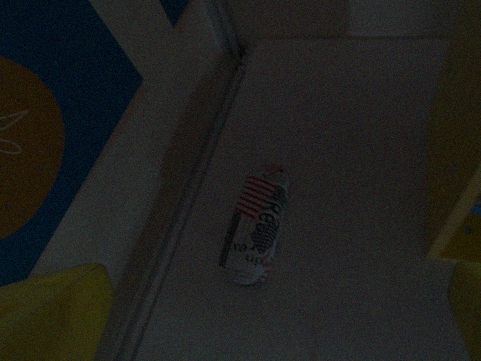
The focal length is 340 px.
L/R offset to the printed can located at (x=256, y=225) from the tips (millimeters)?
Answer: 24 mm to the left
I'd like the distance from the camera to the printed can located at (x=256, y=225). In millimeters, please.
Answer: approximately 403 mm
